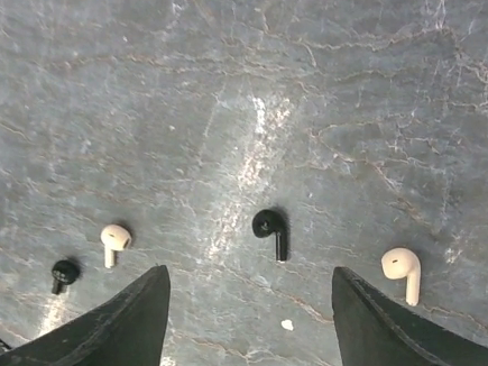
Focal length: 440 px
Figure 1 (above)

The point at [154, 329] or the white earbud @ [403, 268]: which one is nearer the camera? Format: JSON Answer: {"answer": "point at [154, 329]"}
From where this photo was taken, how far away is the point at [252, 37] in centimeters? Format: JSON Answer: {"answer_cm": 24.7}
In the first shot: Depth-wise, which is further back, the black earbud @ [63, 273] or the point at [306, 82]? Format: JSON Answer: {"answer": "black earbud @ [63, 273]"}
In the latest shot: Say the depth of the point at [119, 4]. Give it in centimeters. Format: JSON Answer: {"answer_cm": 27.7}
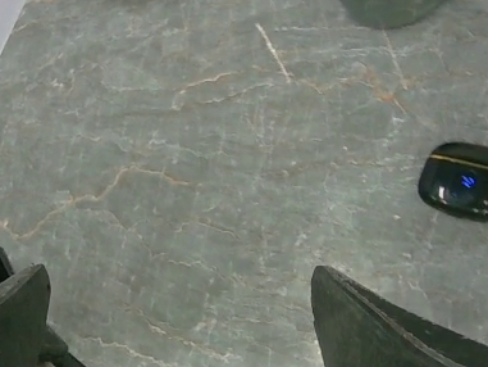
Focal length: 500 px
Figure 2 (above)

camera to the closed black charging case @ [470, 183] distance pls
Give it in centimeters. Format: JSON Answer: {"answer_cm": 31.1}
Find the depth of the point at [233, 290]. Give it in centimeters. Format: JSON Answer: {"answer_cm": 37.9}
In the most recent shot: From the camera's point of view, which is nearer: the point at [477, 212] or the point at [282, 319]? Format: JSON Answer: {"answer": "point at [477, 212]"}
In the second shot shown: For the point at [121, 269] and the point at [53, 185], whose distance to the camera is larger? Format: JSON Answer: {"answer": "point at [53, 185]"}
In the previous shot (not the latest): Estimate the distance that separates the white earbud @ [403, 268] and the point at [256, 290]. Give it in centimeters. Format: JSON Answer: {"answer_cm": 8.7}
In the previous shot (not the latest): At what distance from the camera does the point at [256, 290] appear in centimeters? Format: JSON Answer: {"answer_cm": 25.7}
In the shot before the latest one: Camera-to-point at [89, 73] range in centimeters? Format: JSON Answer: {"answer_cm": 29.0}
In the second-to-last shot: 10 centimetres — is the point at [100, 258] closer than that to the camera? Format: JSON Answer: {"answer": false}
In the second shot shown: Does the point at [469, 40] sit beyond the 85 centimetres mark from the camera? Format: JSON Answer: {"answer": false}
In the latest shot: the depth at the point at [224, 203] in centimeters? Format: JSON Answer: {"answer_cm": 40.4}
